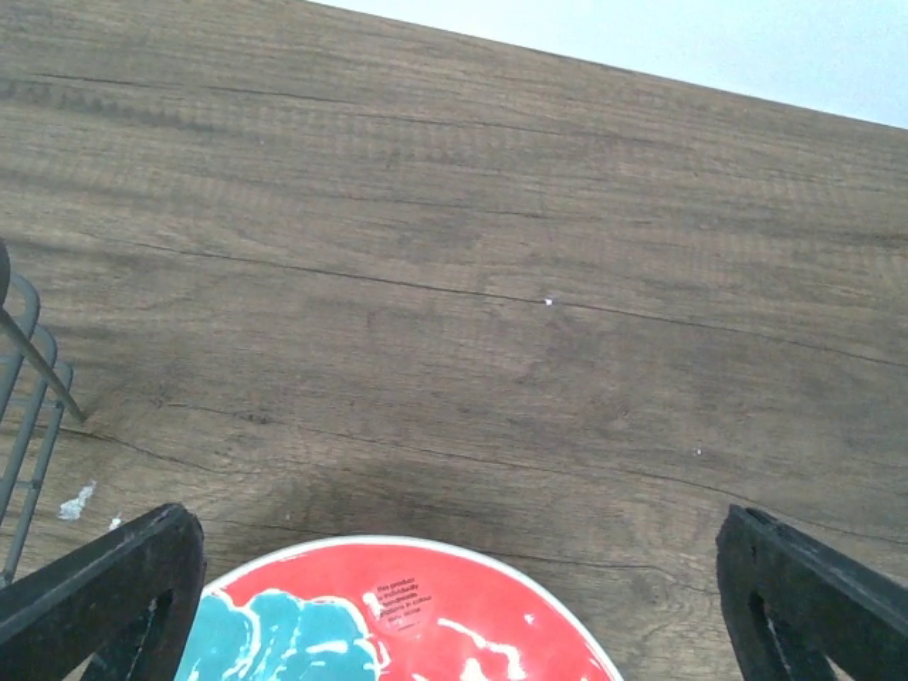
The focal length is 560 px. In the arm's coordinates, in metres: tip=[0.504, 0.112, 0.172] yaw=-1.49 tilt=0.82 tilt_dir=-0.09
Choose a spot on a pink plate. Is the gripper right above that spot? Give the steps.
Pink plate: at (348, 609)
Spot straight below the gripper: (404, 546)
Gap right in the image ≈ -0.019 m
Gap up in the image ≈ -0.022 m
Image right, in the arm's axes = (cos(yaw), sin(yaw)) = (cos(-1.49), sin(-1.49)) = (0.081, -0.997)
Image up, in the arm's axes = (-sin(yaw), cos(yaw)) = (0.997, 0.081)
Move = gap right × image right + gap up × image up = -0.019 × (0.081, -0.997) + (-0.022) × (0.997, 0.081) = (-0.023, 0.017) m
New position = tip + move = (0.504, 0.112) + (-0.023, 0.017) = (0.481, 0.129) m
Length of the move = √((-0.023)² + 0.017²) = 0.029 m
Lined up (within 0.02 m)? 0.029 ≥ 0.02, so no
